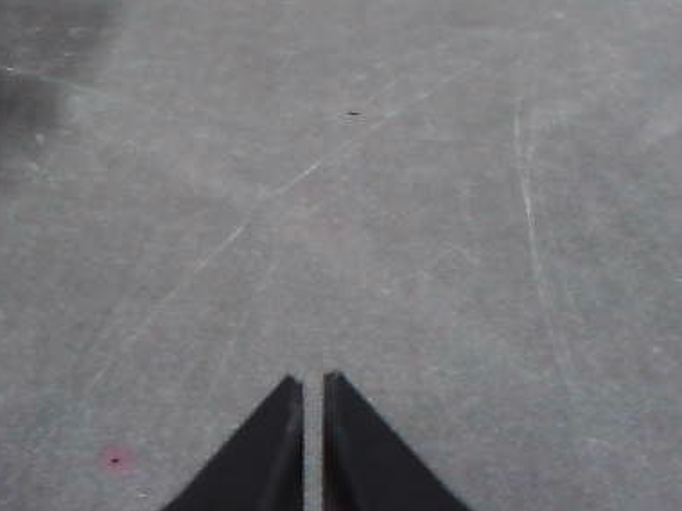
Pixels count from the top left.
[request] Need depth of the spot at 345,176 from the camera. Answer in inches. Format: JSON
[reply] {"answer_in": 15}
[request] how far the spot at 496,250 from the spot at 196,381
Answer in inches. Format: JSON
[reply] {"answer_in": 6}
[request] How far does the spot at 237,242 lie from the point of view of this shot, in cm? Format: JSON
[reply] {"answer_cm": 34}
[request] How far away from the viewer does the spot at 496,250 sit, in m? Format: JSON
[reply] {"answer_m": 0.36}
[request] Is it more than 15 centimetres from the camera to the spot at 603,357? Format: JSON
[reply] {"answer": true}
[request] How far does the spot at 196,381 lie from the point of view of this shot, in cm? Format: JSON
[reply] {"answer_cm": 28}
